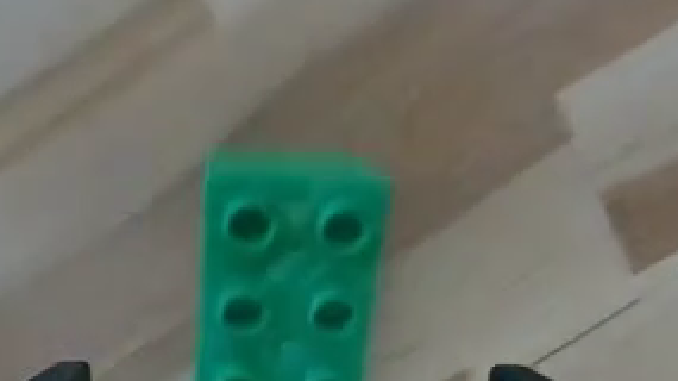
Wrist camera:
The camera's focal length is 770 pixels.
**Can you tell how far pixel <162, 51> is from the camera, in meters?**
0.139 meters.

**Is the gap between the camera and pixel <469, 144> smaller than 0.095 meters? Return a boolean.**
False

**how far is pixel <117, 277> from pixel <469, 144> in real life
In meters, please.**
0.073 meters.

**depth of pixel <286, 29>
In meters, please.**
0.142 meters.

**So how far away from us is pixel <117, 277> in this picture, in meters?**
0.149 meters.

**the depth at pixel <548, 146>, in meters?**
0.156 meters.

**Say the depth of pixel <422, 122>. In meters, please.**
0.150 meters.

